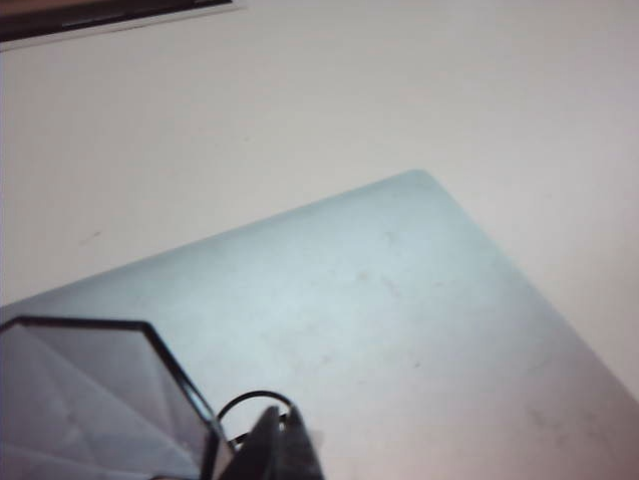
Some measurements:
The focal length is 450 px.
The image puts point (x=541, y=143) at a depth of 36.2 cm.
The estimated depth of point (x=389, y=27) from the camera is 48.2 cm.
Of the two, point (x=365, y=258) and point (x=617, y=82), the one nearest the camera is point (x=365, y=258).
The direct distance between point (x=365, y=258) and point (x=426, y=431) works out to 9.6 cm.
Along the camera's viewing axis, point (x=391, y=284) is 24.5 cm out.
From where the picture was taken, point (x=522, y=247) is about 29.2 cm away.
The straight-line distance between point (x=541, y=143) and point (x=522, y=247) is 11.7 cm.
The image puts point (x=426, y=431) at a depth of 19.6 cm.
